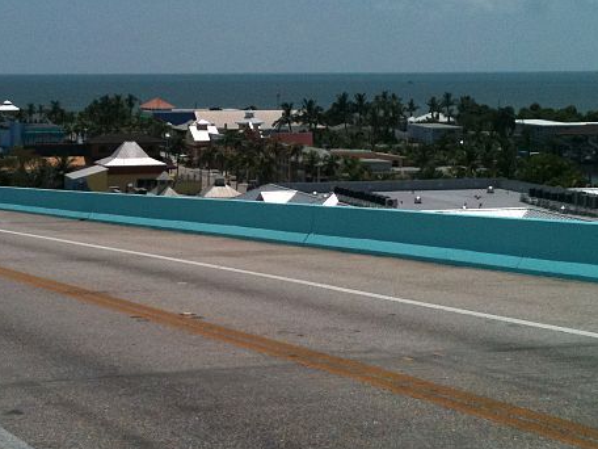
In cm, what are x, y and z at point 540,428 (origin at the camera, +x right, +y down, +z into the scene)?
(161, 137, 831)

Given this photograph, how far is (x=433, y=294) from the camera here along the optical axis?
14849 millimetres

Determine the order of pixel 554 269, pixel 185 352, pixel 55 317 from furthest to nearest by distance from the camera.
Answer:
pixel 554 269, pixel 55 317, pixel 185 352

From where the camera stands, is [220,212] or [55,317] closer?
[55,317]

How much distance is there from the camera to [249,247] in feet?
71.8

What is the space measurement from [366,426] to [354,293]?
669 cm

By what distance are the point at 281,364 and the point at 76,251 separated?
11.6m

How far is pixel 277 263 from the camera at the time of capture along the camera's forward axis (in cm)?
1904

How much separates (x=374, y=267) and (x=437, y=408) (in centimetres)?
922

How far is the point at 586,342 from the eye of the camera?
11420mm

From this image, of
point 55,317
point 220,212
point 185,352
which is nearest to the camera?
point 185,352

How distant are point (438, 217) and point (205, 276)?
13.2 feet

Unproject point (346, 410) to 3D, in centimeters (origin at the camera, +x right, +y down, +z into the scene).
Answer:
(34, 135, 891)

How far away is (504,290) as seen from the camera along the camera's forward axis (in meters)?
15.0

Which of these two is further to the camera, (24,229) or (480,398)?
(24,229)

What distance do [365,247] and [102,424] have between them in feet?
38.7

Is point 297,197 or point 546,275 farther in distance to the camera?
point 297,197

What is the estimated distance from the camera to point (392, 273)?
56.5 feet

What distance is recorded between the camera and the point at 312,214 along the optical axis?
72.6 feet

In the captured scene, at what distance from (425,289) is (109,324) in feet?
14.2

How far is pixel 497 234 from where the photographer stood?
17658mm

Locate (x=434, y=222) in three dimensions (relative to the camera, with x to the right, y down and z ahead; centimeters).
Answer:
(210, -3, 1921)

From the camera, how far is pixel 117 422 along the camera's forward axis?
861 centimetres
